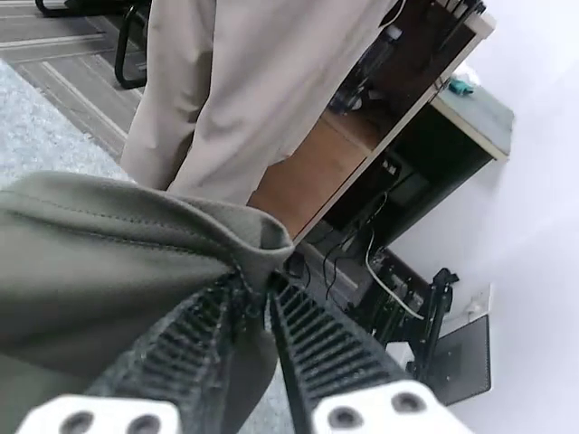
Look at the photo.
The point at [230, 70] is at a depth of 508 millimetres.
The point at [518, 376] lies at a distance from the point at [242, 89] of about 774 millimetres.
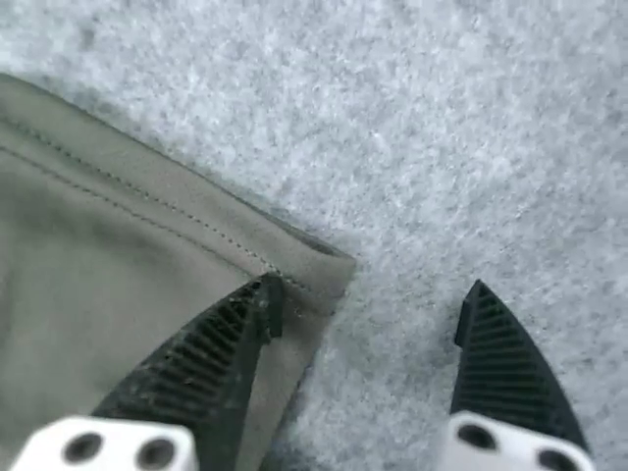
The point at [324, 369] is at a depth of 144 millimetres.
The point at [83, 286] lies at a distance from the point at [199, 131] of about 59 millimetres.
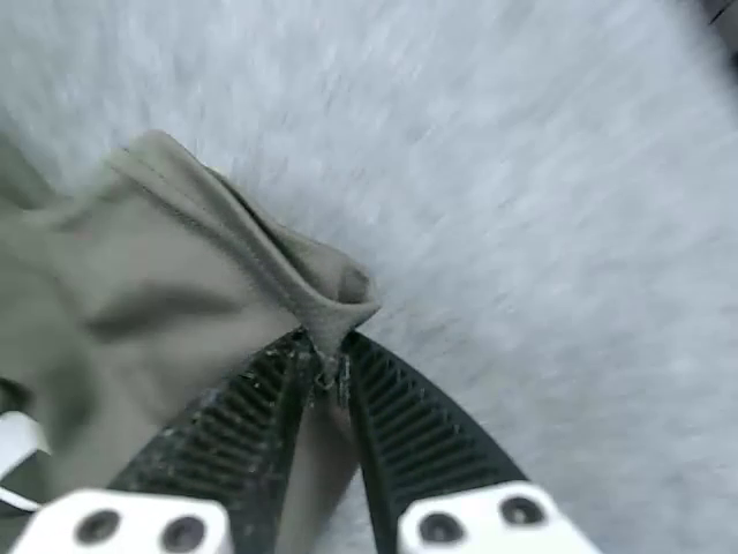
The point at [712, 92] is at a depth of 253 millimetres.
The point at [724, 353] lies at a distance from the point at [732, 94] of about 126 millimetres.
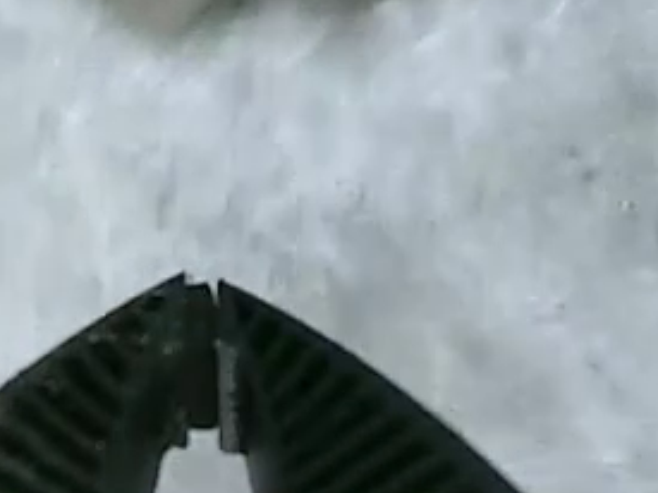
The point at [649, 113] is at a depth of 176 millimetres.
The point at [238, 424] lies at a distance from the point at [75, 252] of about 85 millimetres.
